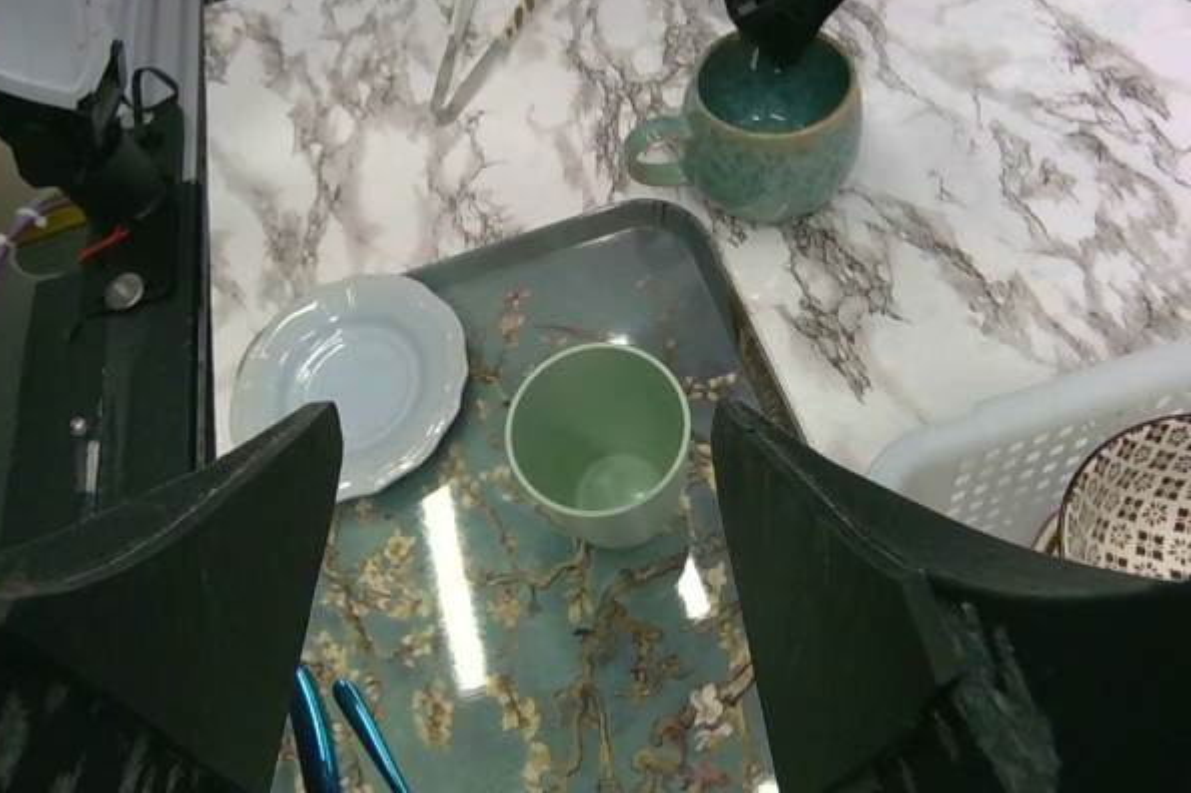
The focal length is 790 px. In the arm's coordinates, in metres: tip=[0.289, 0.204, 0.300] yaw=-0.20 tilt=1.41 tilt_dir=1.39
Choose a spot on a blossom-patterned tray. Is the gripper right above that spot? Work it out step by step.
Blossom-patterned tray: pixel (521, 657)
Going straight down, the gripper lands at: (628, 644)
Gap right in the image ≈ -0.054 m
Gap up in the image ≈ -0.004 m
Image right, in the arm's axes = (cos(yaw), sin(yaw)) = (cos(-0.20), sin(-0.20)) = (0.980, -0.199)
Image up, in the arm's axes = (-sin(yaw), cos(yaw)) = (0.199, 0.980)
Move = gap right × image right + gap up × image up = -0.054 × (0.980, -0.199) + (-0.004) × (0.199, 0.980) = (-0.054, 0.007) m
New position = tip + move = (0.289, 0.204) + (-0.054, 0.007) = (0.235, 0.211) m
Length of the move = √((-0.054)² + 0.007²) = 0.054 m
Lined up (within 0.02 m)? 0.054 ≥ 0.02, so no
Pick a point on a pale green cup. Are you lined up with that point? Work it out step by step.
Pale green cup: pixel (597, 421)
Going straight down, the gripper lands at: (628, 644)
Gap right in the image ≈ -0.006 m
Gap up in the image ≈ 0.097 m
Image right, in the arm's axes = (cos(yaw), sin(yaw)) = (cos(-0.20), sin(-0.20)) = (0.980, -0.199)
Image up, in the arm's axes = (-sin(yaw), cos(yaw)) = (0.199, 0.980)
Move = gap right × image right + gap up × image up = -0.006 × (0.980, -0.199) + 0.097 × (0.199, 0.980) = (0.013, 0.096) m
New position = tip + move = (0.289, 0.204) + (0.013, 0.096) = (0.302, 0.300) m
Length of the move = √(0.013² + 0.096²) = 0.097 m
Lined up (within 0.02 m)? 0.097 ≥ 0.02, so no
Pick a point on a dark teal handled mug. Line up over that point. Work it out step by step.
Dark teal handled mug: pixel (765, 137)
Going straight down, the gripper lands at: (628, 644)
Gap right in the image ≈ 0.094 m
Gap up in the image ≈ 0.240 m
Image right, in the arm's axes = (cos(yaw), sin(yaw)) = (cos(-0.20), sin(-0.20)) = (0.980, -0.199)
Image up, in the arm's axes = (-sin(yaw), cos(yaw)) = (0.199, 0.980)
Move = gap right × image right + gap up × image up = 0.094 × (0.980, -0.199) + 0.240 × (0.199, 0.980) = (0.140, 0.216) m
New position = tip + move = (0.289, 0.204) + (0.140, 0.216) = (0.429, 0.420) m
Length of the move = √(0.140² + 0.216²) = 0.257 m
Lined up before the move (within 0.02 m)? 0.257 ≥ 0.02, so no
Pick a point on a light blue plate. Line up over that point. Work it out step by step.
Light blue plate: pixel (371, 343)
Going straight down, the gripper lands at: (628, 644)
Gap right in the image ≈ -0.150 m
Gap up in the image ≈ 0.179 m
Image right, in the arm's axes = (cos(yaw), sin(yaw)) = (cos(-0.20), sin(-0.20)) = (0.980, -0.199)
Image up, in the arm's axes = (-sin(yaw), cos(yaw)) = (0.199, 0.980)
Move = gap right × image right + gap up × image up = -0.150 × (0.980, -0.199) + 0.179 × (0.199, 0.980) = (-0.111, 0.205) m
New position = tip + move = (0.289, 0.204) + (-0.111, 0.205) = (0.178, 0.409) m
Length of the move = √((-0.111)² + 0.205²) = 0.233 m
Lined up before the move (within 0.02 m)? 0.233 ≥ 0.02, so no
